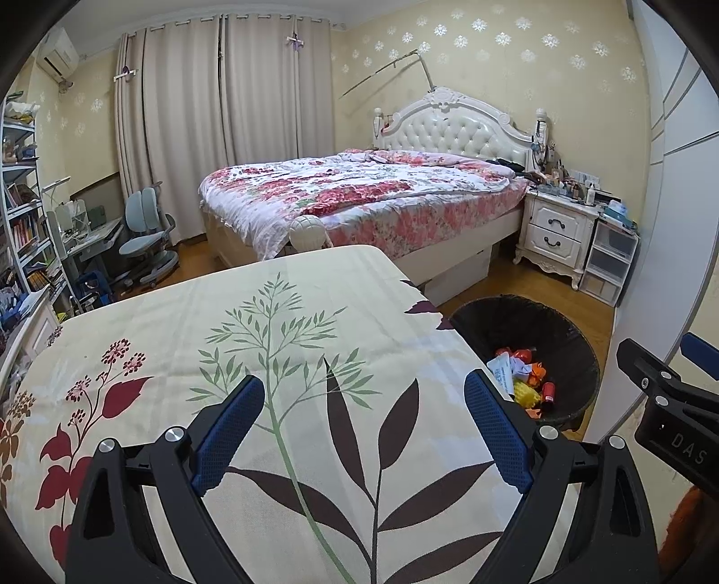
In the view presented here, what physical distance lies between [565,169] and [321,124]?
2.721 m

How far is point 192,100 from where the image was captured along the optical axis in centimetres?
178.8

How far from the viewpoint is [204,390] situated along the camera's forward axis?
0.762 feet

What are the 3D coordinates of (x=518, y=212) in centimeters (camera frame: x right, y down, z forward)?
(107.4, -60.9, 159.2)

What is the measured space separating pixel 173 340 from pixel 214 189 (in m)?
1.570

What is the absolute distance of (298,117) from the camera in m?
2.624

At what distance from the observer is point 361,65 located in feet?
8.046

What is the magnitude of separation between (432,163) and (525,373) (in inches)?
67.78

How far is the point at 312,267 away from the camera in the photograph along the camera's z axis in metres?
0.445

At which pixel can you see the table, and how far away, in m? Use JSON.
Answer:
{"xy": [180, 323], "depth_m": 0.328}

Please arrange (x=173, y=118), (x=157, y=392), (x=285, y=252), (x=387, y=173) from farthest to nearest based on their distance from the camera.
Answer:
(x=173, y=118) → (x=387, y=173) → (x=285, y=252) → (x=157, y=392)

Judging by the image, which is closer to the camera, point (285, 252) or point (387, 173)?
point (285, 252)

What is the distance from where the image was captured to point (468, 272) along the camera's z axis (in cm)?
147.0

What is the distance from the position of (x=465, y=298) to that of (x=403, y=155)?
115.3 cm

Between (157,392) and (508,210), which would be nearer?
(157,392)

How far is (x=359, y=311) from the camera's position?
1.107 ft

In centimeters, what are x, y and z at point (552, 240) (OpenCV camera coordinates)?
(128.6, -41.6, 149.8)

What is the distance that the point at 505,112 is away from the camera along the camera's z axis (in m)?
1.666
